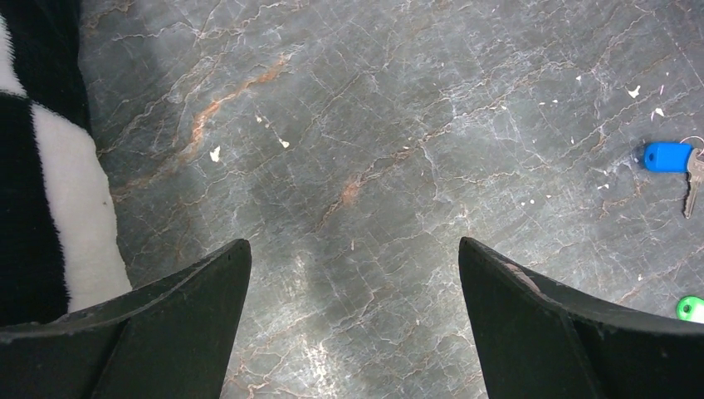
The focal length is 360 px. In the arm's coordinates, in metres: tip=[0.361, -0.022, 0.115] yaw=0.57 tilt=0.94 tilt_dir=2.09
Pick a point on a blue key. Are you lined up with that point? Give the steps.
Blue key: at (666, 157)
Where the gripper would land, going straight down: (346, 235)
Gap right in the image: about 0.239 m
Gap up in the image: about 0.054 m
Image right, in the arm's axes = (cos(yaw), sin(yaw)) = (cos(0.57), sin(0.57)) = (0.842, 0.540)
Image up, in the arm's axes = (-sin(yaw), cos(yaw)) = (-0.540, 0.842)
Move = gap right * image right + gap up * image up = 0.239 * (0.842, 0.540) + 0.054 * (-0.540, 0.842) = (0.172, 0.175) m
New position = tip + move = (0.361, -0.022) + (0.172, 0.175) = (0.533, 0.153) m
Length of the move = sqrt(0.172^2 + 0.175^2) = 0.245 m
Lined up (within 0.02 m)? 0.245 >= 0.02, so no
